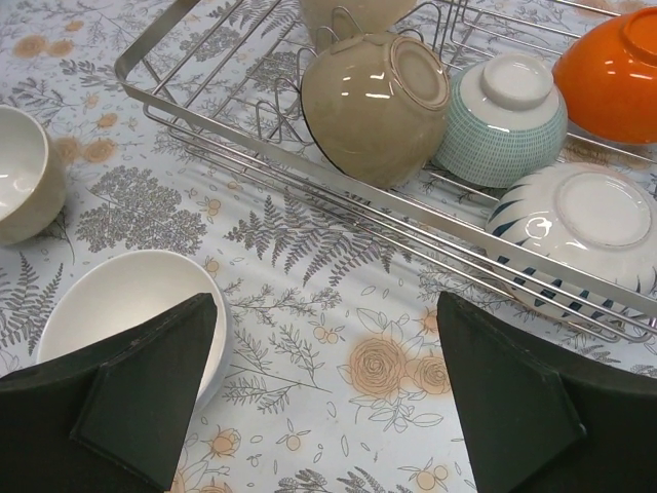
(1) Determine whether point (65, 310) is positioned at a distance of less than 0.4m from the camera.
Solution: Yes.
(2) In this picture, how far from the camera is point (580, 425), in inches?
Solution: Somewhere near 2.5in.
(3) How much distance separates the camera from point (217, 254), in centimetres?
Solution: Roughly 33.6cm from the viewpoint.
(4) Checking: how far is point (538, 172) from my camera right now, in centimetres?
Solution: 27.1cm, roughly.
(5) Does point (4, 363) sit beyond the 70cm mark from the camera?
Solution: No.
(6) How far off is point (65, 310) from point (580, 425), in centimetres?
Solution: Approximately 28.6cm.
